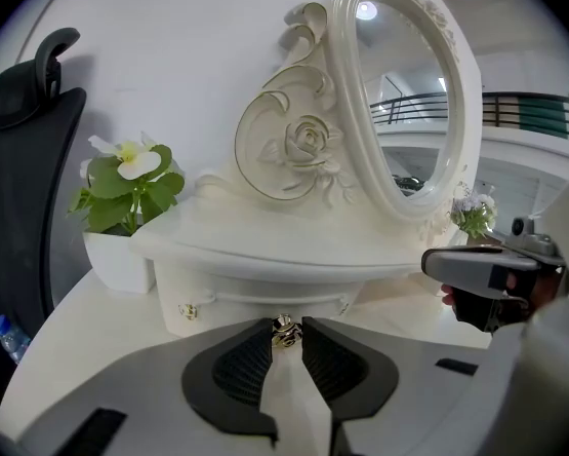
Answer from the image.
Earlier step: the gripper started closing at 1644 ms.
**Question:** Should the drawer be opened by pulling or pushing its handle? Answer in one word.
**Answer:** Pulling

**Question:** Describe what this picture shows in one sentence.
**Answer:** A gripper reaches toward a drawer in an ornate white vanity with an oval mirror, with potted flowers and a black chair off to the left and another gripper on the right.

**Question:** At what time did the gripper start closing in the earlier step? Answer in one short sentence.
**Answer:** The gripper started closing at 1644 ms.

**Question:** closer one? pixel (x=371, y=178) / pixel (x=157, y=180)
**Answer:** pixel (x=157, y=180)

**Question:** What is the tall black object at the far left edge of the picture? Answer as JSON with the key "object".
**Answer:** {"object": "chair"}

